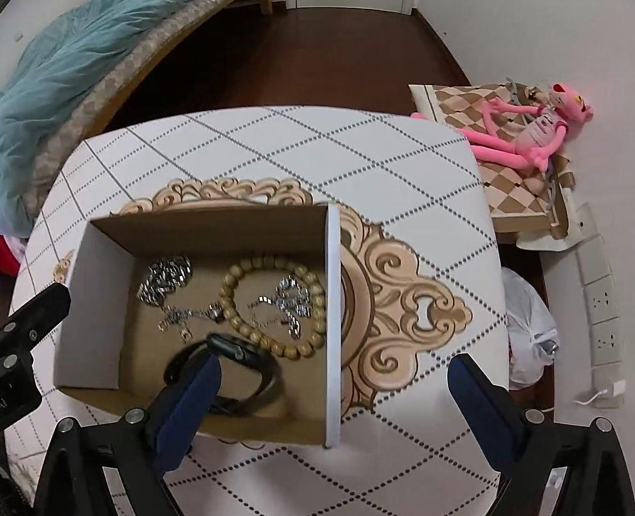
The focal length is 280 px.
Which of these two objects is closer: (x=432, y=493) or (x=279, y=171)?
(x=432, y=493)

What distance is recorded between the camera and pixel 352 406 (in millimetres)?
168

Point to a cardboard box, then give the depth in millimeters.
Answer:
[208,235], 177 millimeters

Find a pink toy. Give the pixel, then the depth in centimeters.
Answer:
(529, 125), 47.4 centimeters

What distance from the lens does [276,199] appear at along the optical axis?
233 mm

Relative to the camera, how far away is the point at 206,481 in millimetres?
145

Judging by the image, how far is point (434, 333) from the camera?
0.185 meters

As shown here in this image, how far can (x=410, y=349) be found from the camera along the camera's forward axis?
181mm

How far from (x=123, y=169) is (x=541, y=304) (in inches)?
30.02

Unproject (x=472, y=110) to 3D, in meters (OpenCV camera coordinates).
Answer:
(0.398, -0.398, 0.590)

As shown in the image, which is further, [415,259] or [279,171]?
[279,171]

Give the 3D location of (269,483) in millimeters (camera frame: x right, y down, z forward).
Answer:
(-36, 152, 146)

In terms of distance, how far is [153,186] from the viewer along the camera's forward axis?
0.817 ft

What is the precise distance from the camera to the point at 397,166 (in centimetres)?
24.6

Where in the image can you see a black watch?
[231, 372]

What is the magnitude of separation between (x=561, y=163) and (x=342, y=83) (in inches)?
34.09

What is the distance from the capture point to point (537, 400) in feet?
1.580

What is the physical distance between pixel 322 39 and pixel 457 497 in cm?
174.9

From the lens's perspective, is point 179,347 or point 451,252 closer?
point 179,347

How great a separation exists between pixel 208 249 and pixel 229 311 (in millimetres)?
47
